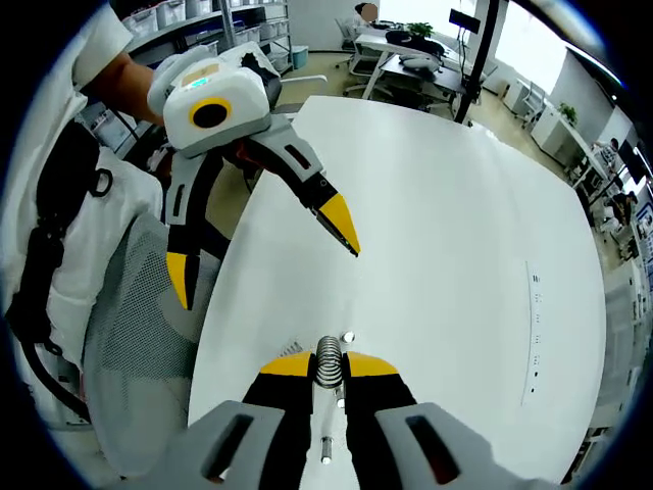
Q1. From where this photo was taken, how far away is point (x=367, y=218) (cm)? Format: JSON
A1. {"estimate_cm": 34.5}

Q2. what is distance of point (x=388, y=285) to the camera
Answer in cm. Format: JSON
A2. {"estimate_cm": 29.9}

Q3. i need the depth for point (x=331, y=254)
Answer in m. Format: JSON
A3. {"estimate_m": 0.320}

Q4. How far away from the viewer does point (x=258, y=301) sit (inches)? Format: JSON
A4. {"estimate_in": 11.5}

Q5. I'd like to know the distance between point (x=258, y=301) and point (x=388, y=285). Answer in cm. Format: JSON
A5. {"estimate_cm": 18.7}

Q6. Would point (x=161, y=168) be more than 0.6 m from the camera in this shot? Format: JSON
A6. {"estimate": true}

